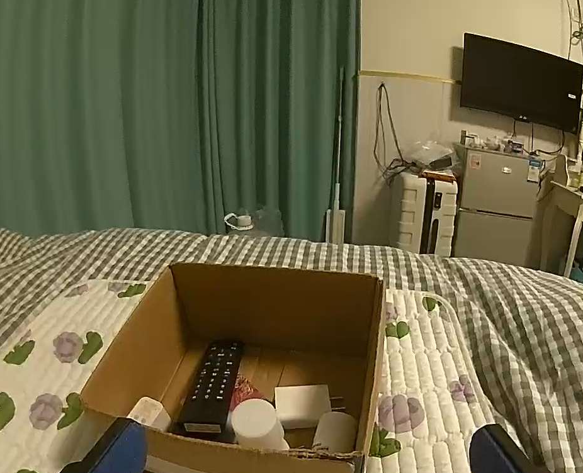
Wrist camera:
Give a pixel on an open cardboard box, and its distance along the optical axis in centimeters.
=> (128, 341), 31.7 centimeters
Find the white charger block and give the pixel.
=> (305, 404)
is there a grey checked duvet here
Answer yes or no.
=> yes
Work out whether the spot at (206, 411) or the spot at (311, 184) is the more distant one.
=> the spot at (311, 184)
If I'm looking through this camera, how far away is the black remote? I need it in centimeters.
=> 32.9 centimeters
